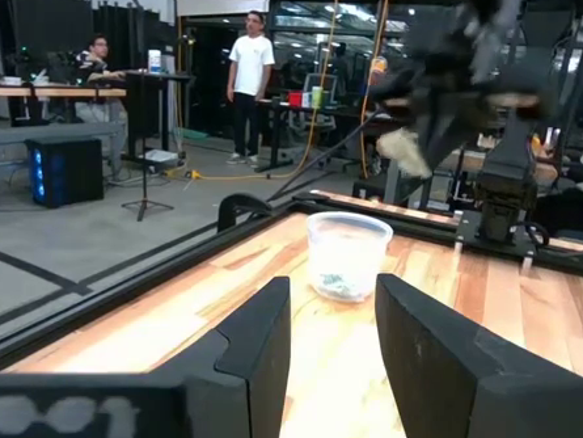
The z-distance from the camera to the surface at 20,83 is 2.65 m.
In this image, the surface at 67,19 is behind the surface at 442,327 by roughly 3.08 m.
The straight-line distance between the surface at 123,99 and the surface at 442,327 is 3.82 m.
Along the camera's viewing axis, the surface at 123,99 is 3.49 m out.
